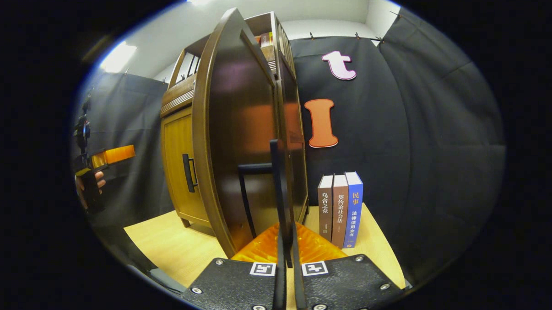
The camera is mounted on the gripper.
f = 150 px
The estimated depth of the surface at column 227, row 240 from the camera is 9.8 centimetres.
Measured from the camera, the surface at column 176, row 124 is 38.8 centimetres away.
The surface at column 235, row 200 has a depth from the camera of 11.6 centimetres.
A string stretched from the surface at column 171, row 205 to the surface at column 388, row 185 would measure 127.9 centimetres.
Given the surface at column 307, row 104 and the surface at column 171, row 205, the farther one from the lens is the surface at column 171, row 205.
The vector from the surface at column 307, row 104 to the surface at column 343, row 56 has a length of 38.8 centimetres.
